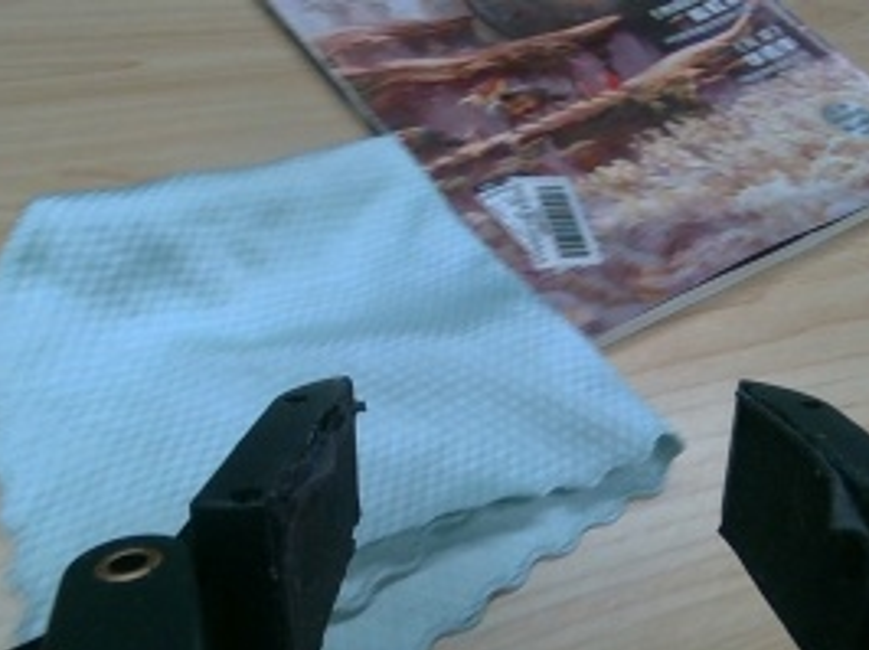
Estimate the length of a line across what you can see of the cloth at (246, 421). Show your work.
True span ≈ 13.8 cm
Endpoints: (23, 593), (480, 243)
Span in the image = sqrt((480 - 23)^2 + (593 - 243)^2) = 576 px
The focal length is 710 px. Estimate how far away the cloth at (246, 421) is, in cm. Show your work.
Distance from the camera = focal length * true span / span in the image = 710 * 13.8 / 576 = 17.0 cm
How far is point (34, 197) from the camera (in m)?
0.20
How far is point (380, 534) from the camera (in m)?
0.15
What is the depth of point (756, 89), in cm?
26.7
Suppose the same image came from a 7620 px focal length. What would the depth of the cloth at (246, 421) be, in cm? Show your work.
Distance from the camera = focal length * true span / span in the image = 7620 * 13.8 / 576 = 182.6 cm
